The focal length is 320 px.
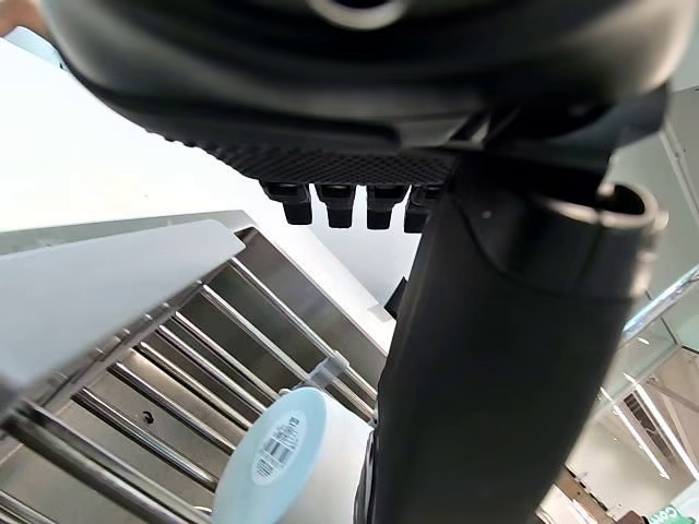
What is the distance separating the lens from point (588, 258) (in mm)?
46

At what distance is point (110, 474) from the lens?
10.0 centimetres

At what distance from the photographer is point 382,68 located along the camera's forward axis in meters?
0.042

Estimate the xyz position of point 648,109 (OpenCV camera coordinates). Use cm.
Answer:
(4.1, -2.5, 4.7)

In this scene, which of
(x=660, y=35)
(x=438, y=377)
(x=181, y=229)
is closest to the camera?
(x=660, y=35)

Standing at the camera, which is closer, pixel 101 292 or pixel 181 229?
pixel 101 292

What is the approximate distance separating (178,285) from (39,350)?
6.1 cm

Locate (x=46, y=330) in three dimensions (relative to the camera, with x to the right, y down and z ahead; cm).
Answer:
(-6.9, 1.1, 6.9)

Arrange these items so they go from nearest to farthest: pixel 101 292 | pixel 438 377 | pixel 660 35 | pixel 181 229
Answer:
pixel 660 35, pixel 438 377, pixel 101 292, pixel 181 229

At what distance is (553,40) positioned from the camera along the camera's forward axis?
0.039m

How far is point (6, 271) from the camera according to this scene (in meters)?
0.072

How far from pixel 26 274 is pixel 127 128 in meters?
0.262

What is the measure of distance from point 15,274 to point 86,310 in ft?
0.052

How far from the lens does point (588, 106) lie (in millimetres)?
46

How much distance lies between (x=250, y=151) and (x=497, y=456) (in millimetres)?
77

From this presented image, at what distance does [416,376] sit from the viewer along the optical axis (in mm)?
64

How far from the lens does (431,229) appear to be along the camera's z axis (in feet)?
0.198

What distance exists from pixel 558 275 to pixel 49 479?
0.290 meters

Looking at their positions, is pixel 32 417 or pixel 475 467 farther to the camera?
pixel 32 417

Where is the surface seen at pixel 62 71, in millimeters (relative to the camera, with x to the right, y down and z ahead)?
(-232, -158, 242)

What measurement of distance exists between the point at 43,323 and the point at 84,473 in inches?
2.52

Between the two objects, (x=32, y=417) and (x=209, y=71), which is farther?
(x=32, y=417)

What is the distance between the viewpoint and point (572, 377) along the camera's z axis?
0.052m
